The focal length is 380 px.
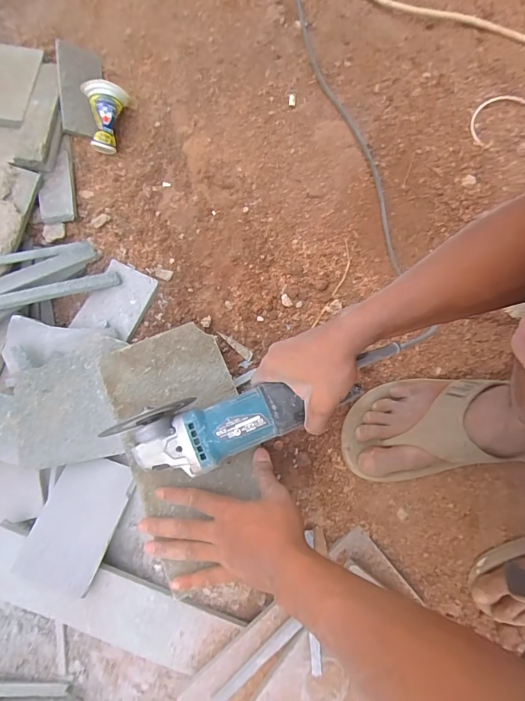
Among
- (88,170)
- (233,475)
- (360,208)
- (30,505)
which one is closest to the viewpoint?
(233,475)

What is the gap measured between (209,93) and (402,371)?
0.524 metres

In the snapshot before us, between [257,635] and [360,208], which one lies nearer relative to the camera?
[257,635]

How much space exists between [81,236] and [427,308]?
20.54 inches

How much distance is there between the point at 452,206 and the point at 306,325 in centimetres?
27.0

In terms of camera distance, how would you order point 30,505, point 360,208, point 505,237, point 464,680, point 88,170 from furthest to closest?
point 88,170 > point 360,208 > point 30,505 > point 505,237 > point 464,680

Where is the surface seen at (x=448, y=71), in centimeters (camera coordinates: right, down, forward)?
(28.0, -41.9, 57.0)

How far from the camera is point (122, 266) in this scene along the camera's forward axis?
0.566 metres

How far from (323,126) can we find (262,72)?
0.476 feet

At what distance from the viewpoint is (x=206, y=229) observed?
0.575m

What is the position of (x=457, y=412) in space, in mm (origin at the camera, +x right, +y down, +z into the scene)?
(223, 71, 432)

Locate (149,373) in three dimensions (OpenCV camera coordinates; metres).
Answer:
(-0.145, 0.029, 0.485)

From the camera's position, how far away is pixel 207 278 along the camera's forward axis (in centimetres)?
56.8

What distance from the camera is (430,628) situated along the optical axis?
0.826 feet

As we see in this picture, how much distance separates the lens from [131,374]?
48.3cm

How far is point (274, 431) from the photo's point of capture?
15.37 inches

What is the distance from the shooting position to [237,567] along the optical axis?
391 mm

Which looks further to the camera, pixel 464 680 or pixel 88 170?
pixel 88 170

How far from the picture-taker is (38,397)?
19.10 inches

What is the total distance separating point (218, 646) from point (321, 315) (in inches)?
17.63

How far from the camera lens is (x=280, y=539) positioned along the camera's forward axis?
35.8cm

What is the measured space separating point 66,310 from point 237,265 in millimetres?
276
